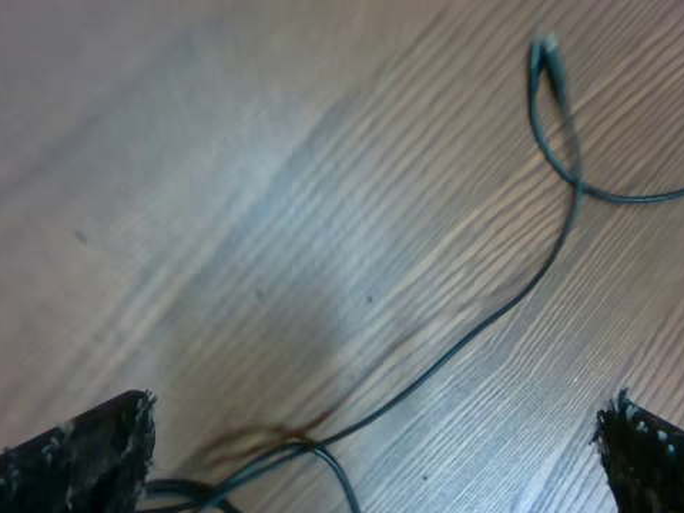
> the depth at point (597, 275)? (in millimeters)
329 millimeters
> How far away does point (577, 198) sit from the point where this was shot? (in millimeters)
332 millimeters
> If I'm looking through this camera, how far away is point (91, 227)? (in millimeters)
300 millimeters
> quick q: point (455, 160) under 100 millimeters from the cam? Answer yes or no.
no
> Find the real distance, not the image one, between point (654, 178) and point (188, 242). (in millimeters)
348 millimeters
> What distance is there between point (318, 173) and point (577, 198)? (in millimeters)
194 millimeters
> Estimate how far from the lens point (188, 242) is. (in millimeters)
304 millimeters
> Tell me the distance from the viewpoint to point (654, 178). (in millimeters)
340 millimeters
